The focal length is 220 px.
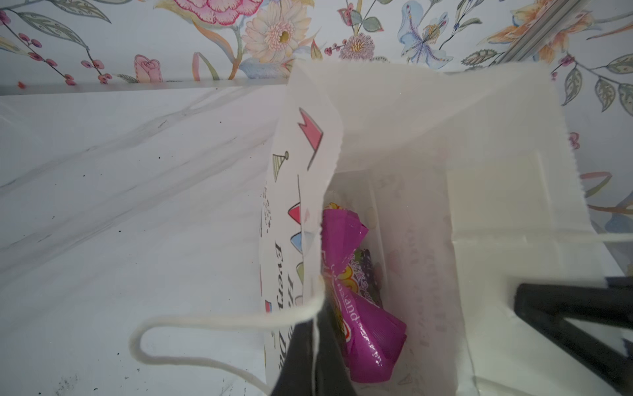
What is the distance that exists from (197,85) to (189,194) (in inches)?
9.62

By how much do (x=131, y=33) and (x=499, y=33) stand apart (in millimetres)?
835

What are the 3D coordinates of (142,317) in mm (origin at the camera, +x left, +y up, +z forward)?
(229, -157, 297)

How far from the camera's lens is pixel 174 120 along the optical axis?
1.379ft

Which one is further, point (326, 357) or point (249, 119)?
point (249, 119)

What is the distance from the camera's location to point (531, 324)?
0.099 m

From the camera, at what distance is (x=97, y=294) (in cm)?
29.9

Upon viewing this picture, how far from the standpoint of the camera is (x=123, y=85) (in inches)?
17.78

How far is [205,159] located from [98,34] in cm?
26.7

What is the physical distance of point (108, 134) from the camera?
0.390 meters

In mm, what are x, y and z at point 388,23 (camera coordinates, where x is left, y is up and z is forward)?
(-166, 351, 495)

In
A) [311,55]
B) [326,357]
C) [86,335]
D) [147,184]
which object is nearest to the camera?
[326,357]

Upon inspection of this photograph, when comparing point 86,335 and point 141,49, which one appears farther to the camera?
point 141,49

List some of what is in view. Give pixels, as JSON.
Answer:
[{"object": "cord handle", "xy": [205, 322]}]

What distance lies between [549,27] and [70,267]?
1065 mm

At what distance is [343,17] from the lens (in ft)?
1.508

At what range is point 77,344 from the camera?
0.907 feet

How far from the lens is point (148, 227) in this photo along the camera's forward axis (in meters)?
0.341
